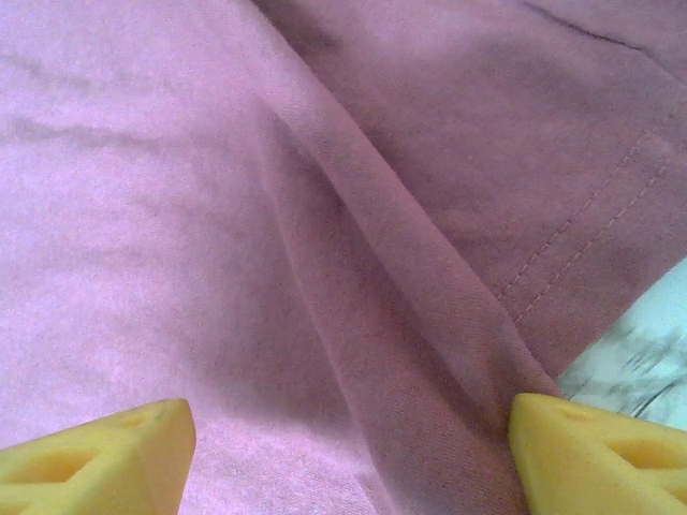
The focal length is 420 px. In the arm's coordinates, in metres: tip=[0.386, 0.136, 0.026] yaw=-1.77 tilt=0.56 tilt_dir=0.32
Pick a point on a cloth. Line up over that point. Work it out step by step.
Cloth: pixel (339, 224)
Spot straight below the gripper: (357, 410)
Gap right in the picture ≈ -0.005 m
Gap up in the picture ≈ 0.044 m
Picture right, in the arm's axes = (cos(yaw), sin(yaw)) = (cos(-1.77), sin(-1.77)) = (-0.198, -0.980)
Picture up, in the arm's axes = (-sin(yaw), cos(yaw)) = (0.980, -0.198)
Move = gap right × picture right + gap up × picture up = -0.005 × (-0.198, -0.980) + 0.044 × (0.980, -0.198) = (0.044, -0.004) m
Goal = tip + move = (0.386, 0.136) + (0.044, -0.004) = (0.430, 0.132) m
Distance to move = √(0.044² + (-0.004)²) = 0.044 m
Lined up already (within 0.02 m)? 0.044 ≥ 0.02, so no
